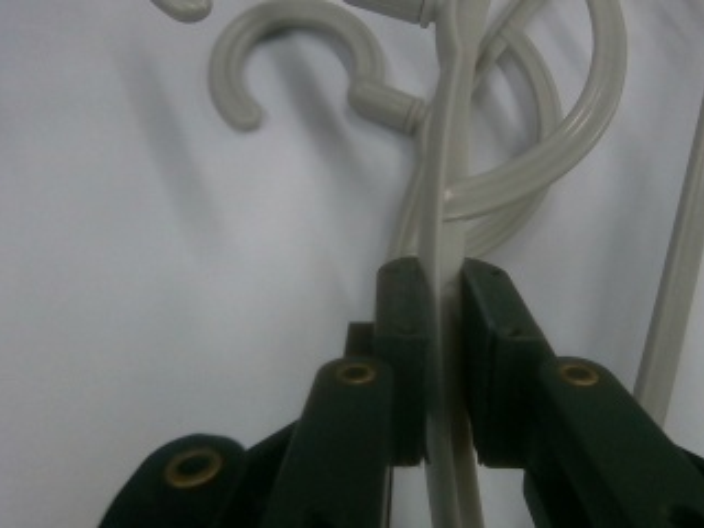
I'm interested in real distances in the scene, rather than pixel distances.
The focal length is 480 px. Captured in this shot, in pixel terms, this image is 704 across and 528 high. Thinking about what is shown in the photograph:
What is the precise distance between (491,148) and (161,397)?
5.66 inches

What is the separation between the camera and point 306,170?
174 millimetres

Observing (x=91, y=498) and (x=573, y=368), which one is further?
(x=91, y=498)

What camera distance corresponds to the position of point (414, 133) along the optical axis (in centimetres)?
17.7

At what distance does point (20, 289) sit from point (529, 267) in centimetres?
16.6

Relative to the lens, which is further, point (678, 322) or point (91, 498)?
point (678, 322)

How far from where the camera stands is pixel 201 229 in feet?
0.541

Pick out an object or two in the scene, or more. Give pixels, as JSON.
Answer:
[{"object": "top hanger", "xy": [438, 207]}]

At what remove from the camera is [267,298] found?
15.9 centimetres

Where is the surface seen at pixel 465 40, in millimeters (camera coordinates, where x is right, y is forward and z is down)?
(24, 100, -48)

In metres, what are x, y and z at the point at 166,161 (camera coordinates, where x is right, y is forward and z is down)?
(-0.064, 0.172, -0.036)

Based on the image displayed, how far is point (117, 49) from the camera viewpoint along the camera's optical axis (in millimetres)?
185

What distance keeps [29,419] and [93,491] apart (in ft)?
0.092

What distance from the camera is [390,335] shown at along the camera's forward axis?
71 millimetres

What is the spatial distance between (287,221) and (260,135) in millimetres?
35

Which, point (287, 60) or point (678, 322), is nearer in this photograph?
point (678, 322)

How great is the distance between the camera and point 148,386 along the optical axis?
0.149 metres

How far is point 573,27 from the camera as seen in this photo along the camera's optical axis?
204 millimetres
